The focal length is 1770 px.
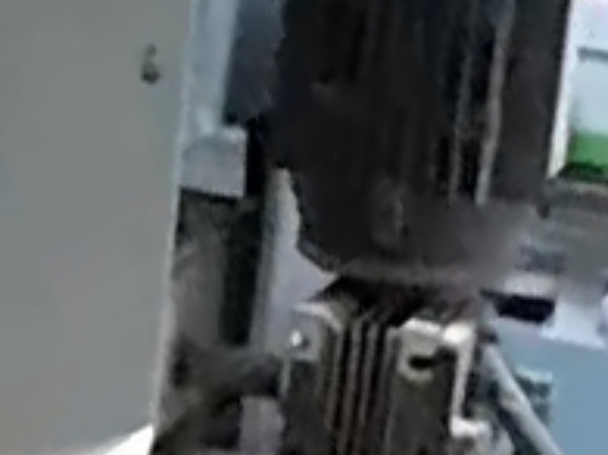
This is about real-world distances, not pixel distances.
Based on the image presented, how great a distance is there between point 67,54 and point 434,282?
227 millimetres

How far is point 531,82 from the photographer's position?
66.8cm

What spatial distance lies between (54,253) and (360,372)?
38.7 cm

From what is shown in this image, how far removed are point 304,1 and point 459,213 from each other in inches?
4.03

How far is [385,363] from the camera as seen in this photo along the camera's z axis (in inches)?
26.66

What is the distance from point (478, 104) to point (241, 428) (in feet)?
0.74

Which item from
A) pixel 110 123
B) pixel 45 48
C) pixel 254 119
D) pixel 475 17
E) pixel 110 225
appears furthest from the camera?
pixel 110 225

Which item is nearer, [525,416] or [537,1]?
[537,1]

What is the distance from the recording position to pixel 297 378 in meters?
0.68

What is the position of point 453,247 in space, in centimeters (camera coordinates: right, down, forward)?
(5.8, 0.8, 69.0)

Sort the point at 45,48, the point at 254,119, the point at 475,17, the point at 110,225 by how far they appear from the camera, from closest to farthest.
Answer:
the point at 475,17 < the point at 254,119 < the point at 45,48 < the point at 110,225

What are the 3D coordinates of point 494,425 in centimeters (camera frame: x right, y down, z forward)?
(9.1, 9.5, 85.3)

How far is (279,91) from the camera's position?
2.327 feet

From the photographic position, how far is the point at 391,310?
2.296 ft

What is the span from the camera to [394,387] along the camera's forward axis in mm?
663

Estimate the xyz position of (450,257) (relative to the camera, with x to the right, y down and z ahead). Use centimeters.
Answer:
(5.7, 1.2, 69.2)

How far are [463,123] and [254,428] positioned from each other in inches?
8.66

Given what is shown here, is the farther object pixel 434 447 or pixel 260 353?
pixel 260 353

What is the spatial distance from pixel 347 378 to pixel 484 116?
113mm

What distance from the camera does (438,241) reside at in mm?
680

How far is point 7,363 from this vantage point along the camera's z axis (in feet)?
3.75

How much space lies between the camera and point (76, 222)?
1.01 metres

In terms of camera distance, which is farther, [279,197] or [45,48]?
[45,48]
